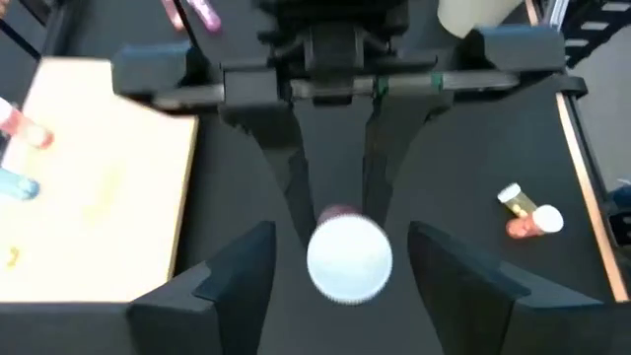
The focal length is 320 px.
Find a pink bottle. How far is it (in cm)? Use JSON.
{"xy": [18, 126], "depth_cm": 31.8}
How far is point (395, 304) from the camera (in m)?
0.354
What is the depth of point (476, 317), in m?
0.072
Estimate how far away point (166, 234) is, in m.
0.327
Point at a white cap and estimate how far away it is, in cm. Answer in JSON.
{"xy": [349, 250], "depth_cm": 9.8}
